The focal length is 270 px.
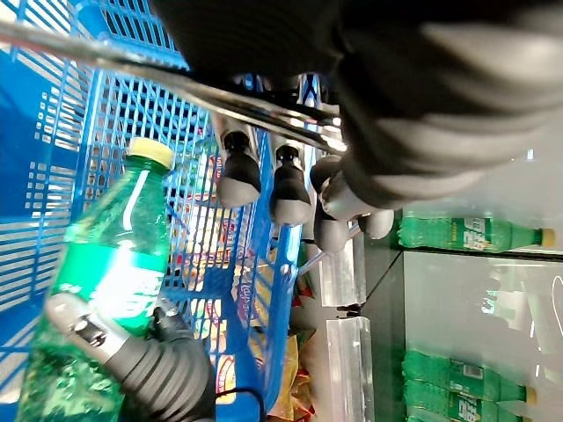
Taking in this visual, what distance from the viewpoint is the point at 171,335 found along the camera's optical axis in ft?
0.628

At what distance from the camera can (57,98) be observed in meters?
0.295

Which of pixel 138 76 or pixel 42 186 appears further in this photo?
pixel 42 186

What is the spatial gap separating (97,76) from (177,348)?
1.209ft

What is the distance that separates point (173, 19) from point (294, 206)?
7.8 cm

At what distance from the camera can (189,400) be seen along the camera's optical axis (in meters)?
0.167

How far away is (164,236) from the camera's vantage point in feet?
0.647

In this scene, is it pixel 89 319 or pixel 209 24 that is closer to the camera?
pixel 209 24

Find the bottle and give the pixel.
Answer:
(114, 263)

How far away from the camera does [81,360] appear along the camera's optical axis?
16.8cm

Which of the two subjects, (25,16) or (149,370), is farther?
(25,16)

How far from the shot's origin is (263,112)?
10.2 cm

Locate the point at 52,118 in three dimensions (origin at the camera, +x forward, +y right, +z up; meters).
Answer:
(0.293, -0.250, 0.116)

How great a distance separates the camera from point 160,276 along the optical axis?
0.649 ft

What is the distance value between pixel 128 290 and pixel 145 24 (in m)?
0.345

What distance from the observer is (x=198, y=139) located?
0.409 meters

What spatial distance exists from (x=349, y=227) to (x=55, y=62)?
0.343 metres

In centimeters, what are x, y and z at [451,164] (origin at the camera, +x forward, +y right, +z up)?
(5.8, 3.4, 1.3)
